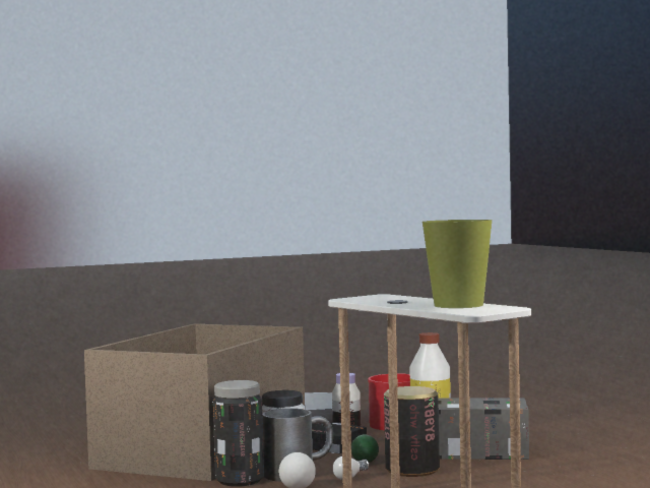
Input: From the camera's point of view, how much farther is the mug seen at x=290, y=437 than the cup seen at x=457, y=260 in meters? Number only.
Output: 0.2
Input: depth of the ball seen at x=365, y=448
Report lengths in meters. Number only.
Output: 1.5
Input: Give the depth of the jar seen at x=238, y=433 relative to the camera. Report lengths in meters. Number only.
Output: 1.4
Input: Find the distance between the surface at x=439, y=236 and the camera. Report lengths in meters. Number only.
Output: 1.2
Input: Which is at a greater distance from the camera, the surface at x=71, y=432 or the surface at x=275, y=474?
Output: surface at x=71, y=432
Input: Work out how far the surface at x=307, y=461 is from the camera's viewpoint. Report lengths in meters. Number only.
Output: 1.4
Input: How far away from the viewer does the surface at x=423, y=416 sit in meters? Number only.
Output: 1.5
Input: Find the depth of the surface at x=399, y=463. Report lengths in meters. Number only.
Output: 1.5
